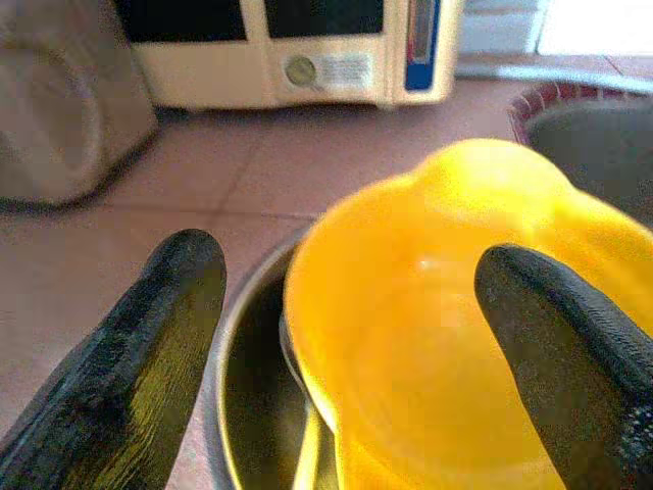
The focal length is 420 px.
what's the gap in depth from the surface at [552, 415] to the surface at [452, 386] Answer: The surface at [452, 386] is more remote from the camera than the surface at [552, 415] by 0.075 m.
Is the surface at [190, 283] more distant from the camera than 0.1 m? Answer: no
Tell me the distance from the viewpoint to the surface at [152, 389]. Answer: The surface at [152, 389] sits 0.064 m from the camera.
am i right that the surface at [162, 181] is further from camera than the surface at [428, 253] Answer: yes
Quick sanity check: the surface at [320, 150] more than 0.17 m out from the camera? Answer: yes
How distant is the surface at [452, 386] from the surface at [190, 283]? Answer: Measured point to point, the surface at [190, 283] and the surface at [452, 386] are 0.111 m apart.
